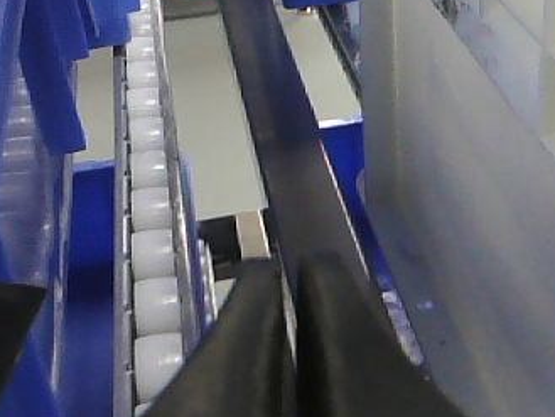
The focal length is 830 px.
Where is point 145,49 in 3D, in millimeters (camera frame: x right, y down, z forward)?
(-98, -118, 613)

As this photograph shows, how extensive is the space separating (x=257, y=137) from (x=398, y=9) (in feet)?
0.533

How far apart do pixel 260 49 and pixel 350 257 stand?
0.220 meters

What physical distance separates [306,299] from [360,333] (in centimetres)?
1.1

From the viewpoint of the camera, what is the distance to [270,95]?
1.702 feet

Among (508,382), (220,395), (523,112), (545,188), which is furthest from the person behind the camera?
(508,382)

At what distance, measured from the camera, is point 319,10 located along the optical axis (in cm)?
65.0

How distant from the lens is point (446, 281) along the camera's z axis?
0.366 metres

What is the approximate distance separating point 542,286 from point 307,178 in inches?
8.20

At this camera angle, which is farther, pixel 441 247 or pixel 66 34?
pixel 66 34

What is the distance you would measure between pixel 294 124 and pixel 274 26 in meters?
0.123

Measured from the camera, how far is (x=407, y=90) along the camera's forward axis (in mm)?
360

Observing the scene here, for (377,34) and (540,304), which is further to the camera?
(377,34)

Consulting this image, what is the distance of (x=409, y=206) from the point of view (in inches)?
15.86

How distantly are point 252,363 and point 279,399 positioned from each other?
0.017m

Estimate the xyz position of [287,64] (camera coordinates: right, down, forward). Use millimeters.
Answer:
(7, -94, 541)

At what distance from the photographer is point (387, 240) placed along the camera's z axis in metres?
0.415

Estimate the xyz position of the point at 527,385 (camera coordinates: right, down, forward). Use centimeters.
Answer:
(8.3, 5.8, 28.6)

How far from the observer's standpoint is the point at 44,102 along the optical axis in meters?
0.438

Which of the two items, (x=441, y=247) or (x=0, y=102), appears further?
(x=441, y=247)

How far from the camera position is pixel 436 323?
0.371 meters

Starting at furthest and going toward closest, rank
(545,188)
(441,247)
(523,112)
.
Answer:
1. (441,247)
2. (545,188)
3. (523,112)

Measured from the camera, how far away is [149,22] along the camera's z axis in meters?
0.652
